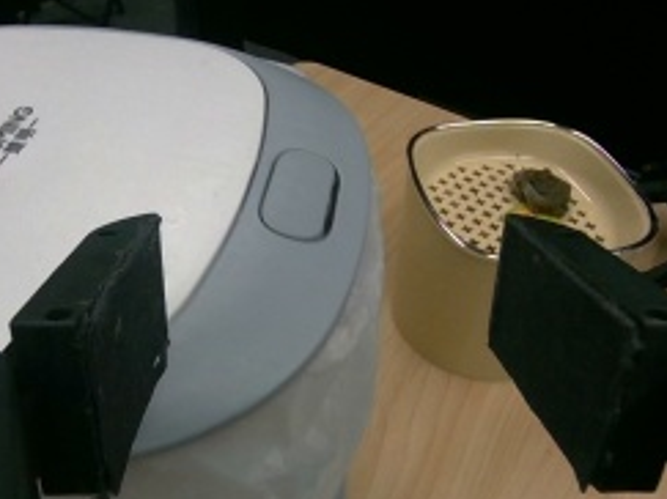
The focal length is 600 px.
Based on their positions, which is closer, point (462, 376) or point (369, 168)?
point (369, 168)

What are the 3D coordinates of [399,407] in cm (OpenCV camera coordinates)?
(4.5, 11.0, 41.3)

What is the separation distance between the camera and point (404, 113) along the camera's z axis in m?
0.70

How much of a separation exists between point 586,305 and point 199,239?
0.343 feet

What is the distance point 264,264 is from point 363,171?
0.06m

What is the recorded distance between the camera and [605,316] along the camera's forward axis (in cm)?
8.0

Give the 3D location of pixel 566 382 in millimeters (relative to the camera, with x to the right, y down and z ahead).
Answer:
(34, 19, 88)

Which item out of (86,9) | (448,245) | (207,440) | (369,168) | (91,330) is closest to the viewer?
(91,330)

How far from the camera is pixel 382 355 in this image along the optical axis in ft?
1.46

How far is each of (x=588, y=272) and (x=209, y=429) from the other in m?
0.09

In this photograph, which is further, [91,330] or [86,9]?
[86,9]

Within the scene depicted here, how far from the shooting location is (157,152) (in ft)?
0.60

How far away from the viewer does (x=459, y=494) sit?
37.2 cm

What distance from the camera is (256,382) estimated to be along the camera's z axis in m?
0.14

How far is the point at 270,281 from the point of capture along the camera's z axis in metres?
0.15

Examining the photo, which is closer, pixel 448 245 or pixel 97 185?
pixel 97 185

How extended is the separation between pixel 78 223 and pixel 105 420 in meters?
0.10

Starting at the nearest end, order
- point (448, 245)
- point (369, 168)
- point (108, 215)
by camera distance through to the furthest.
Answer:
point (108, 215) → point (369, 168) → point (448, 245)

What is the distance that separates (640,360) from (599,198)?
1.218 feet

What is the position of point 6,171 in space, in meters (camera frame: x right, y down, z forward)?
(-0.098, -0.023, 0.171)

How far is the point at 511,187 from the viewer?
428 millimetres

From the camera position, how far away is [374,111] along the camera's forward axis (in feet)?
2.28

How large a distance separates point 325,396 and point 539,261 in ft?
0.29
